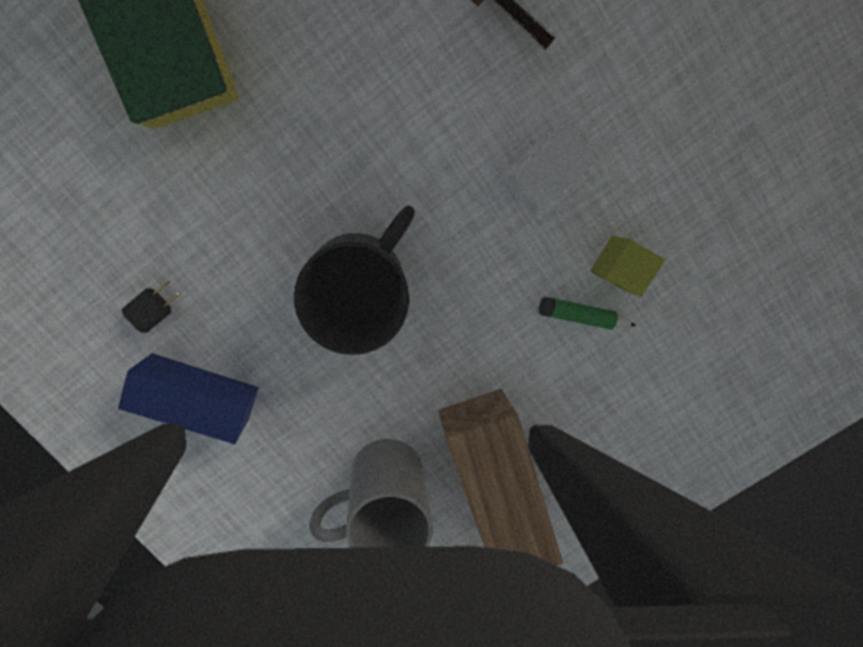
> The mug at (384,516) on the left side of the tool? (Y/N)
N
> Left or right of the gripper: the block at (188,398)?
Left for the block at (188,398).
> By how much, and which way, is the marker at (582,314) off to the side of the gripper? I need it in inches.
Roughly 7.3 in right.
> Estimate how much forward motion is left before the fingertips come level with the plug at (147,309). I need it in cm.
Estimated 30.2 cm.
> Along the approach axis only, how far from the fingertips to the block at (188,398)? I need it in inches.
Around 10.7 in to go.
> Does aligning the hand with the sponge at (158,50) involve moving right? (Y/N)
N
